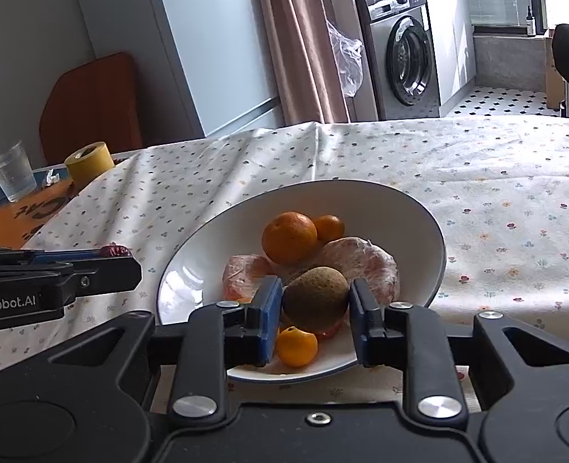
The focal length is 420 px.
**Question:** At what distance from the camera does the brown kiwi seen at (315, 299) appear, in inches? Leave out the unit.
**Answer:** 5.2

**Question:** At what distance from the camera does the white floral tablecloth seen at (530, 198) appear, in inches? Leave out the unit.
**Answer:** 12.6

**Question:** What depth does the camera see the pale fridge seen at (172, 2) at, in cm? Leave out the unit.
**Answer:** 95.3

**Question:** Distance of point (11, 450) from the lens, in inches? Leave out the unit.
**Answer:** 1.7

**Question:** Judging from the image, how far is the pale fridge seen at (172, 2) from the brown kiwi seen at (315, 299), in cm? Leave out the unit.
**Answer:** 107.2

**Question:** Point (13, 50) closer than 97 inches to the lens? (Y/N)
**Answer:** Y

